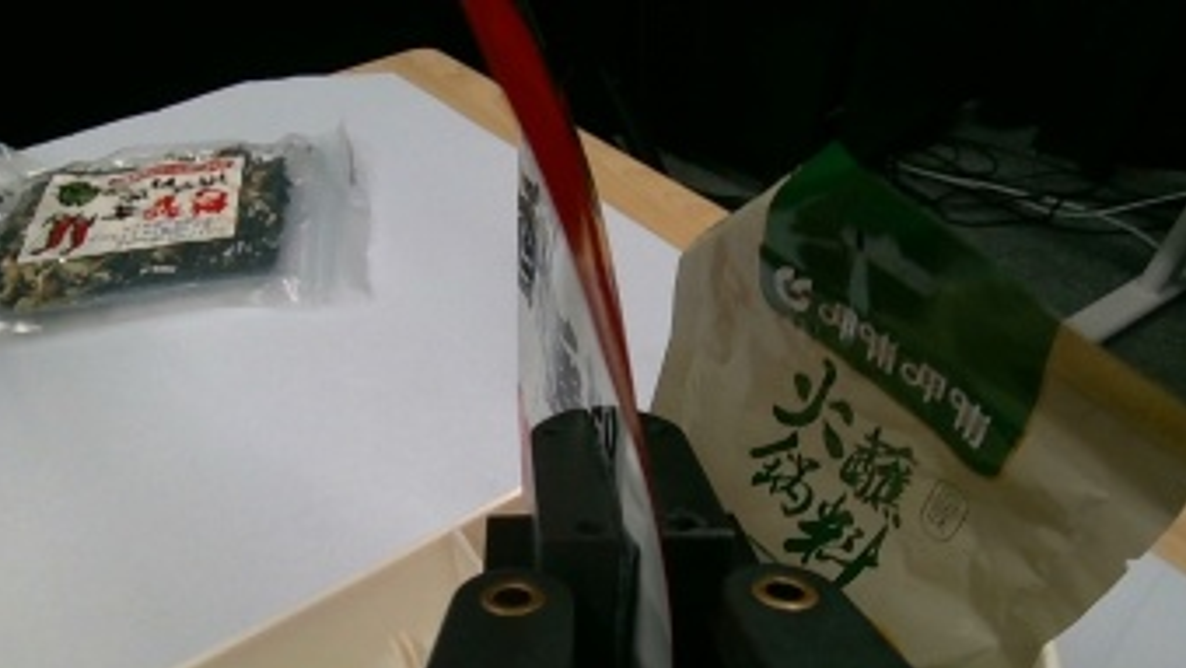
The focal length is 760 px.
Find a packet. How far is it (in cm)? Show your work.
Position in the image: (949, 459)
Edges: (684, 253), (1107, 586)
Size in the image = √((1107 - 684)² + (586 - 253)²) = 538 px
Physical size ≈ 12.3 cm
Depth = focal length · physical size / size in the image = 760 · 12.3 / 538 = 17.4 cm
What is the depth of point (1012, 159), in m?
1.768
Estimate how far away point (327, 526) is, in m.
0.312
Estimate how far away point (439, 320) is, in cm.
40.4
